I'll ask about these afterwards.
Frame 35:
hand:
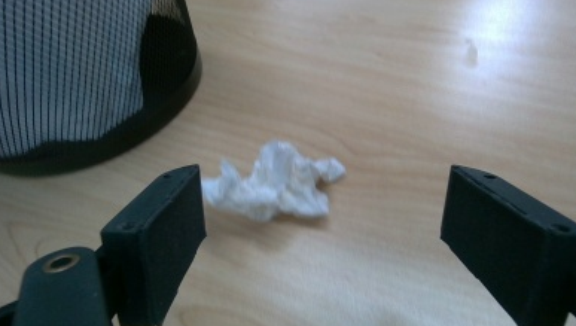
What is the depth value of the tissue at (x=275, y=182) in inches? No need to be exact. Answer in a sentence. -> The tissue at (x=275, y=182) is at a depth of 7 inches.
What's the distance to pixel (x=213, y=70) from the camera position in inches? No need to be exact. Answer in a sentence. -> Looking through the camera, pixel (x=213, y=70) is about 11 inches away.
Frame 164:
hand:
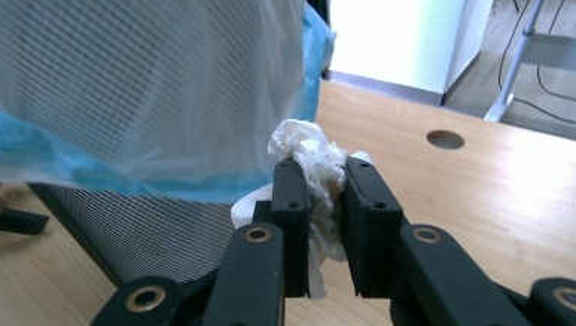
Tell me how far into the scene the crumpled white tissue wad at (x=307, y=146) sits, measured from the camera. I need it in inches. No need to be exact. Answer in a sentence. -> The depth at the crumpled white tissue wad at (x=307, y=146) is 4 inches.
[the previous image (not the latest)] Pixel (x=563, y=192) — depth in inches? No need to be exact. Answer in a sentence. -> The camera is separated from pixel (x=563, y=192) by 6 inches.
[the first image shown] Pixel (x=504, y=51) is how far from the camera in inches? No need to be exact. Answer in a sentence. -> Seen from the camera, pixel (x=504, y=51) lies at a depth of 10 inches.
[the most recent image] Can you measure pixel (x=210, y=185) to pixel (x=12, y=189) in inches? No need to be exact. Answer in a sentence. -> The actual distance between pixel (x=210, y=185) and pixel (x=12, y=189) is close to 16 inches.
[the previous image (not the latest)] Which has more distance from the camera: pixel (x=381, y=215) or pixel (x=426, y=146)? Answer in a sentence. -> Looking at pixel (x=426, y=146) and pixel (x=381, y=215), the one further back is pixel (x=426, y=146).
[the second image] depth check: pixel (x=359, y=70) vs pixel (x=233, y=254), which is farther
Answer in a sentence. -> Of the pair pixel (x=359, y=70) and pixel (x=233, y=254), the one farther out is pixel (x=359, y=70).
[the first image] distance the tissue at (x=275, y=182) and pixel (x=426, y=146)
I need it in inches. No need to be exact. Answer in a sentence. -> The Euclidean distance from the tissue at (x=275, y=182) to pixel (x=426, y=146) measures 4 inches.
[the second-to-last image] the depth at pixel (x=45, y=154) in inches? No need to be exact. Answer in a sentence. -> Looking through the camera, pixel (x=45, y=154) is about 8 inches away.
